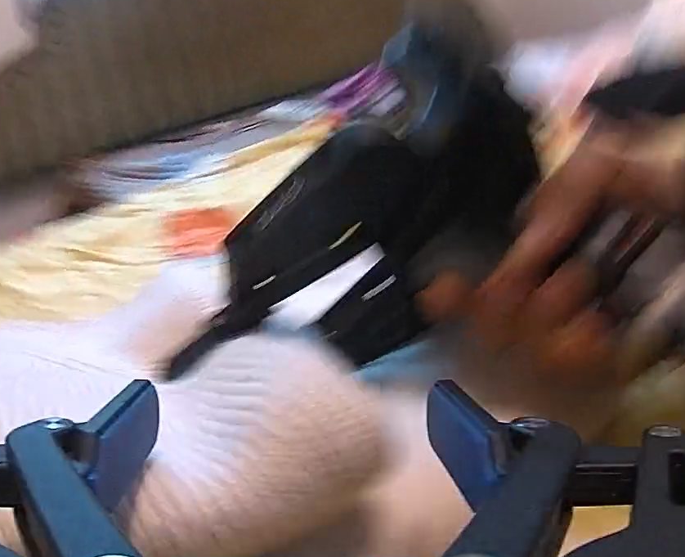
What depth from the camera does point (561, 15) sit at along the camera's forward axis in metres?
2.087

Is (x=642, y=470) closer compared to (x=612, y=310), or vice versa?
(x=642, y=470)

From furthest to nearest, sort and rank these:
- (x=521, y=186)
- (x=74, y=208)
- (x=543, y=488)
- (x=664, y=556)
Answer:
(x=74, y=208)
(x=521, y=186)
(x=543, y=488)
(x=664, y=556)

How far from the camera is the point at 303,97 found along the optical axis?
183.2cm

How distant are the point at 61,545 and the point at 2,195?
5.135ft

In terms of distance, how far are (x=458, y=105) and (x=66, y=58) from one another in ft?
4.889

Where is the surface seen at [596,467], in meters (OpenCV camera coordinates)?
(0.041, 0.030, 0.089)

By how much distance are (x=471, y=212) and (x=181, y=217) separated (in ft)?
1.658

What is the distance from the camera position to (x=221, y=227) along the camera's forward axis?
2.009 feet

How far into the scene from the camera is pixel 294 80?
5.902 feet

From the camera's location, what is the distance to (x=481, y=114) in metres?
0.204

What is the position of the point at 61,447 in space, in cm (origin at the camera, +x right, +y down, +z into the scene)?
(-4.8, 3.0, 9.6)

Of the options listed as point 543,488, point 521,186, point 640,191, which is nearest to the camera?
point 543,488

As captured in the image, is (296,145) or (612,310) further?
(296,145)

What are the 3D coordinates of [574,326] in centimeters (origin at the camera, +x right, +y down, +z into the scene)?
(8.0, 1.7, 20.1)

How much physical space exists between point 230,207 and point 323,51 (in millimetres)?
1326

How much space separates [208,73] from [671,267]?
5.337ft

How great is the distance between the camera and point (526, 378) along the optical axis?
0.688 feet

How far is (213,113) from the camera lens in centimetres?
167.3

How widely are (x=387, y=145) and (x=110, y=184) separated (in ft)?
3.656

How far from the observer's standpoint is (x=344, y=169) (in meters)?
0.198

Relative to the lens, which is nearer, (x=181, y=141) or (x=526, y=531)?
(x=526, y=531)

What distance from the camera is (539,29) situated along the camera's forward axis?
2187 mm
